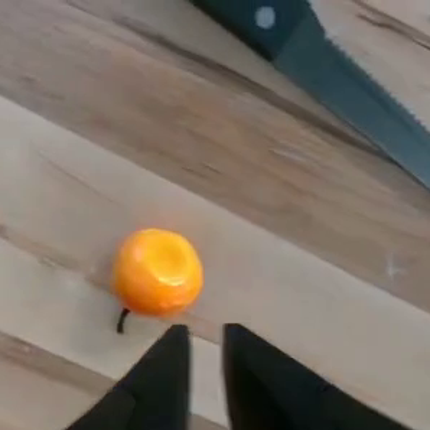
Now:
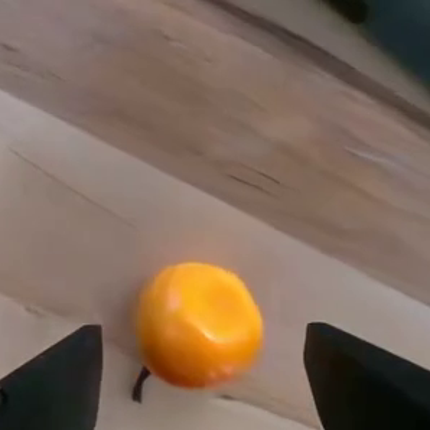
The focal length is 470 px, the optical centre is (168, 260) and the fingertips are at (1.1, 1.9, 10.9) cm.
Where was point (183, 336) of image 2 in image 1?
[145, 280]
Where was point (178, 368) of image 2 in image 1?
[141, 302]
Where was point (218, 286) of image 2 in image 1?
[169, 245]
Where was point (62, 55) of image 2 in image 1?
[63, 83]
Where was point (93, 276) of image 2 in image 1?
[88, 238]
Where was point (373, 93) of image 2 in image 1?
[288, 109]
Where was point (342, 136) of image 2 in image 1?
[267, 141]
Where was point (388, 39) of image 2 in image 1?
[294, 72]
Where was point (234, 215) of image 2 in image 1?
[188, 196]
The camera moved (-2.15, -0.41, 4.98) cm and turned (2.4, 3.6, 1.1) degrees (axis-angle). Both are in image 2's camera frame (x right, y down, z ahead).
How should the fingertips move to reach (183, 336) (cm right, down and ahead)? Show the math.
Same point in image 1: (145, 280)
Lens distortion: small
Corrected for the turn = (145, 280) rotated by (-2.4, -3.6, -1.1) degrees = (116, 301)
Disparity in x = 116 - 183 = -67 px
Pixels from centre = 116 - 168 = -52 px
Depth = (focal length * move right - pixels from centre * move ahead) / disparity = (470 * (-2.15) - (-52) * 4.98) / (-67) = (-1010.5 - (-258.96)) / (-67) = -751.54 / (-67) = 11.2 cm
Right of the camera = (x - centre x) * depth / focal length = (183 - 168) * 11.2 / 470 = 0.4 cm
Down from the camera = (y - centre y) * depth / focal length = (336 - 260) * 11.2 / 470 = 1.8 cm
Offset = (right, down, depth) - fingertips = (0.4, 1.8, 11.2) - (1.1, 1.9, 10.9) = (-0.7, -0.1, 0.3) cm
Between the fingers? yes
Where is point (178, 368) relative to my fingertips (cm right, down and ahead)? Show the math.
Same point in image 1: (141, 302)
Lens distortion: small
Corrected for the turn = (141, 302) rotated by (-2.4, -3.6, -1.1) degrees = (112, 323)
Disparity in x = 112 - 178 = -66 px
Pixels from centre = 112 - 168 = -56 px
Depth = (focal length * move right - pixels from centre * move ahead) / disparity = (470 * (-2.15) - (-56) * 4.98) / (-66) = (-1010.5 - (-278.88)) / (-66) = -731.62 / (-66) = 11.1 cm
Right of the camera = (x - centre x) * depth / focal length = (178 - 168) * 11.1 / 470 = 0.2 cm
Down from the camera = (y - centre y) * depth / focal length = (368 - 260) * 11.1 / 470 = 2.6 cm
Offset = (right, down, depth) - fingertips = (0.2, 2.6, 11.1) - (1.1, 1.9, 10.9) = (-0.9, 0.7, 0.2) cm
Between the fingers? yes
